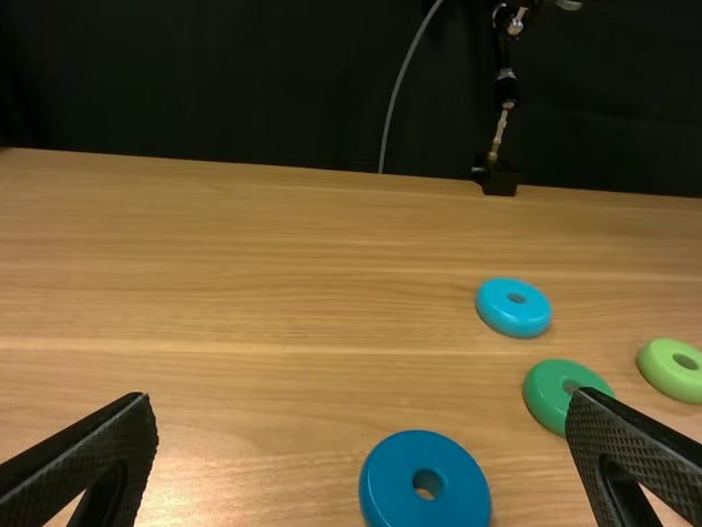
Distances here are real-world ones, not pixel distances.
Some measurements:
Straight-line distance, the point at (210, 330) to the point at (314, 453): 0.12 meters.
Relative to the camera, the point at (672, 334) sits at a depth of 0.37 meters.
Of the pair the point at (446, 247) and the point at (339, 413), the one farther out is the point at (446, 247).
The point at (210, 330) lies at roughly 0.32 meters from the camera.
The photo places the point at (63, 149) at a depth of 0.65 meters.
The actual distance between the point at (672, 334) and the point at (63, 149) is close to 0.80 meters.
